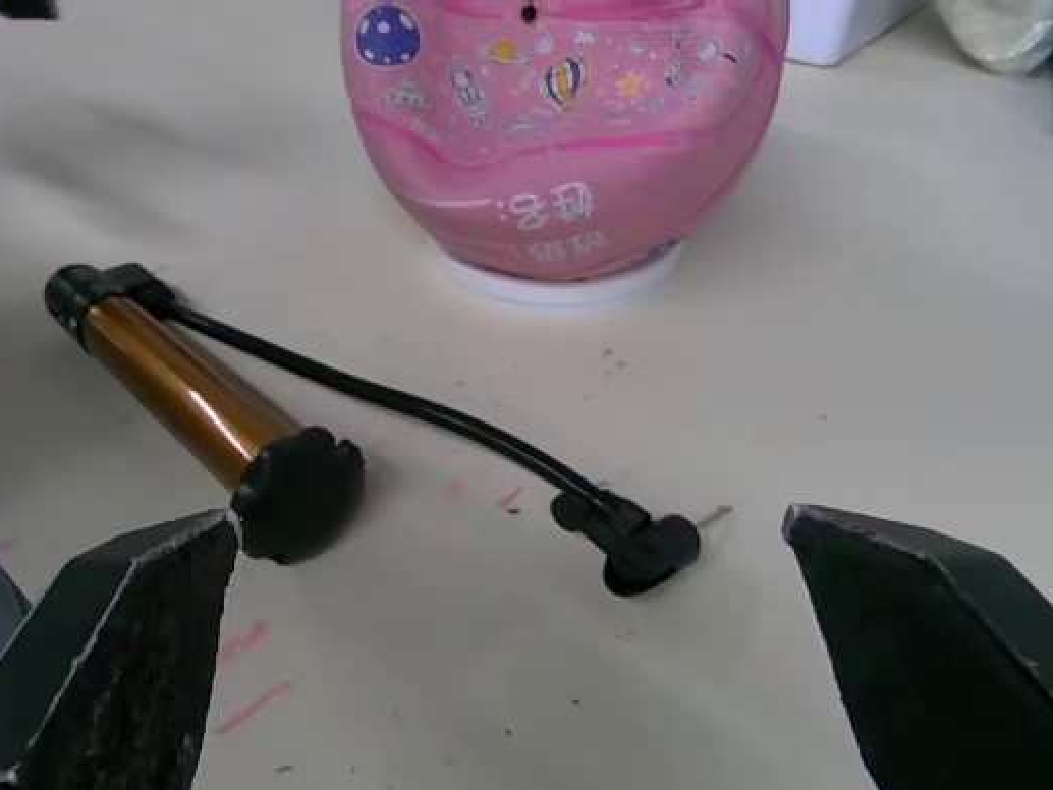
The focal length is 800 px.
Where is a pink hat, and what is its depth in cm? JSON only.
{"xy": [561, 137], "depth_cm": 27.6}
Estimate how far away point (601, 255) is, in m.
0.304
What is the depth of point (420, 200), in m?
0.301
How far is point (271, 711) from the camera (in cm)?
22.5
